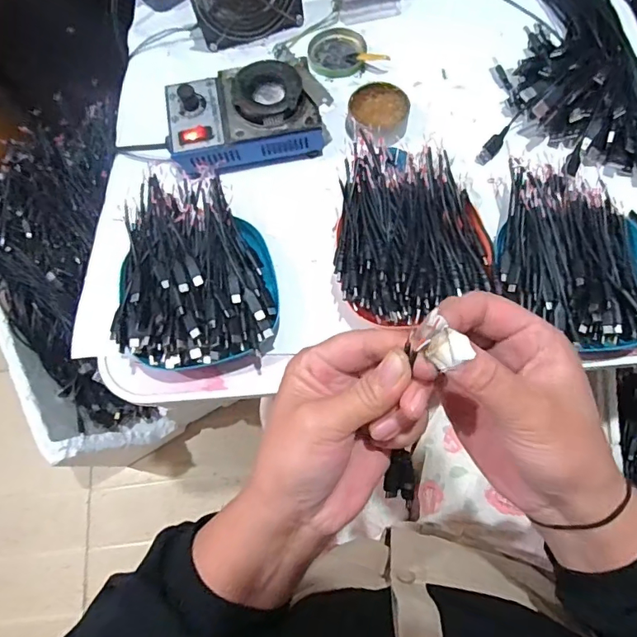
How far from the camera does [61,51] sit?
0.713 m

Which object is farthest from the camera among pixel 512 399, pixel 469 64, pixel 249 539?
pixel 469 64

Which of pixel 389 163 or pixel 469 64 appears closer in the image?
pixel 389 163

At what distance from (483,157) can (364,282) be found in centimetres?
20.7

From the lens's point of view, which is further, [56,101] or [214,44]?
[56,101]

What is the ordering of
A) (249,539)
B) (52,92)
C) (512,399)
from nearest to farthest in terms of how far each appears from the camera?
(512,399) → (249,539) → (52,92)

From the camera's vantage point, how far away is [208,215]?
1.488 feet

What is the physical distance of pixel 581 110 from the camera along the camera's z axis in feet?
1.573

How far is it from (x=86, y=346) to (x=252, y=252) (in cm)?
17.8

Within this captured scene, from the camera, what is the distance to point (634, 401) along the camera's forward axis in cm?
64.1

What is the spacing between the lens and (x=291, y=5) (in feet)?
1.830

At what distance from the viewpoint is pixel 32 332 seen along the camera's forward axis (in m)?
0.803

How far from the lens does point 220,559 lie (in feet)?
0.880

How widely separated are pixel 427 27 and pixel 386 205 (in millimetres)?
285

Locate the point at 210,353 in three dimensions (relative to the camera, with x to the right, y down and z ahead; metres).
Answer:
(-0.088, 0.029, 0.415)

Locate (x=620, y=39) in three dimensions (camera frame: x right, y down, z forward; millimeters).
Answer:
(330, -305, 512)

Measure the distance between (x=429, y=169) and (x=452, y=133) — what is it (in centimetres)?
9.3

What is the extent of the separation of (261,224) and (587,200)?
0.306 m

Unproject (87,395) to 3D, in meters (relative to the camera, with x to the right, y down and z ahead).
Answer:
(-0.378, 0.126, 0.838)

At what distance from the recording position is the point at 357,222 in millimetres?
433

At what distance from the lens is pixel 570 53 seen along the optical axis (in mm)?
477

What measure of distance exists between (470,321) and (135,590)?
0.773ft

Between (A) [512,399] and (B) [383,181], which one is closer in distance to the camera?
(A) [512,399]
